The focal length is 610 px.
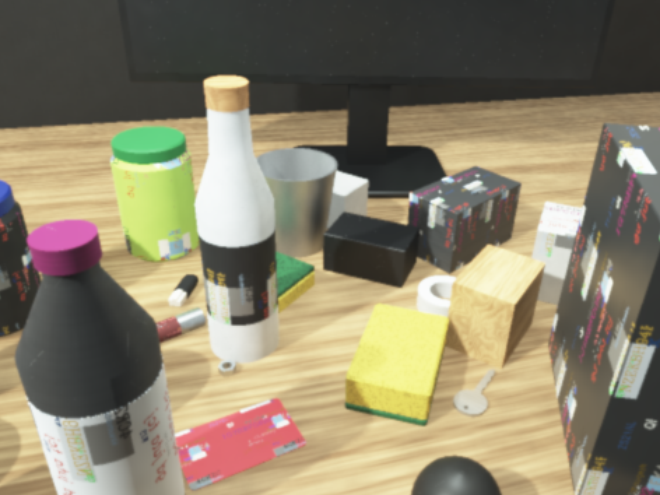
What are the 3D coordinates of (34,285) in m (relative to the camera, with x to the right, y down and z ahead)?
(-0.261, 0.034, 0.559)

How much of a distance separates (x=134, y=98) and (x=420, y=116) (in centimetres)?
48.4

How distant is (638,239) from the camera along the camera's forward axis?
1.113 ft

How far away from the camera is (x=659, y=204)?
1.065ft

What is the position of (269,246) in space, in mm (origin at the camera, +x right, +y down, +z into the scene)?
(-47, -1, 485)

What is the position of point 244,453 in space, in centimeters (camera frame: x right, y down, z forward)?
(-6.1, 14.8, 44.2)

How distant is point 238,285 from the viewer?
48.6 centimetres

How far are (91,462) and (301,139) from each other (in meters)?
0.727

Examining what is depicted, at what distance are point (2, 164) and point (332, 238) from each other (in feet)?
1.740

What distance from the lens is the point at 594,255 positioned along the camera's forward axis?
1.395 feet

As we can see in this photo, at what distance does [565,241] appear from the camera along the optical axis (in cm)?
56.7

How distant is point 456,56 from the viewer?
0.792 meters

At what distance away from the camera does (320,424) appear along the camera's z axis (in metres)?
0.467

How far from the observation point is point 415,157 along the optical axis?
2.965ft

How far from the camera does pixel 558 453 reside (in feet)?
1.450
